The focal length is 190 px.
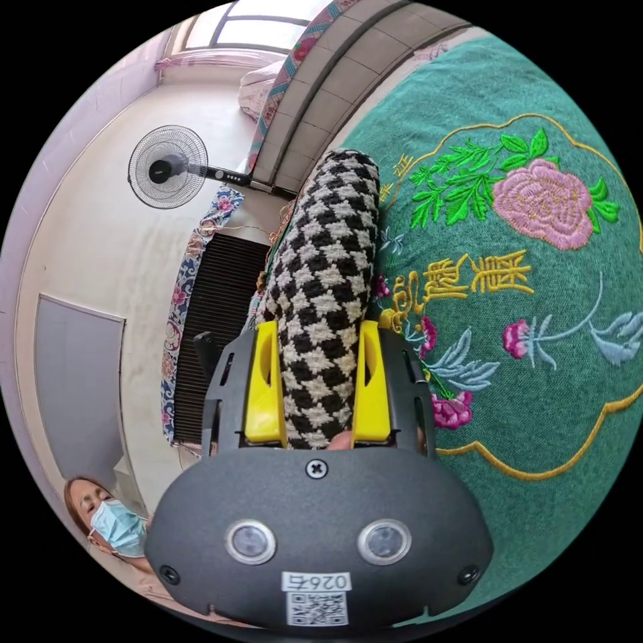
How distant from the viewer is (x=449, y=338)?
0.109m

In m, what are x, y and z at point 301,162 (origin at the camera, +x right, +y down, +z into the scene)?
(-0.153, -1.137, 0.992)

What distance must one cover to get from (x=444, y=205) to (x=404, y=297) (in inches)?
3.39

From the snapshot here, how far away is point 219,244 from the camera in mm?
1082

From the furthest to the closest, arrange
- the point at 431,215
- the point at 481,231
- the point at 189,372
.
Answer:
the point at 189,372
the point at 431,215
the point at 481,231

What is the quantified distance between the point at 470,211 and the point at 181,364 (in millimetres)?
1402

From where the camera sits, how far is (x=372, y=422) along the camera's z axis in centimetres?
6.5

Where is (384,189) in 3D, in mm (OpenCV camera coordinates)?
(73, -167, 184)

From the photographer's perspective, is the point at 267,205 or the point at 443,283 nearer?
the point at 443,283

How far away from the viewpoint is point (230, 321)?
3.813 feet

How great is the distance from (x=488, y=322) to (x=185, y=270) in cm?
138.5

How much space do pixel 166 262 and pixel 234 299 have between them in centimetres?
60.0

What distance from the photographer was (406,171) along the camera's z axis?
0.156m

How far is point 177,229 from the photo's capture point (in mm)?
1024

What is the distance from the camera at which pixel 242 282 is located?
1.180 metres

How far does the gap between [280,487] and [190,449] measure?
1.590 metres

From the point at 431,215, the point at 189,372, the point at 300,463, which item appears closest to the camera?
the point at 300,463

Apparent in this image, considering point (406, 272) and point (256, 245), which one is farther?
point (256, 245)

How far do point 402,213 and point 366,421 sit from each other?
0.183m

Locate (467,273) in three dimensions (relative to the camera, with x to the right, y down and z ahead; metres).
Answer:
(0.095, -0.037, 0.100)

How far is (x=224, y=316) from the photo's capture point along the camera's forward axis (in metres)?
1.141

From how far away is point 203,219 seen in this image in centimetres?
102.0

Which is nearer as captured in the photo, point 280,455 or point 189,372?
point 280,455
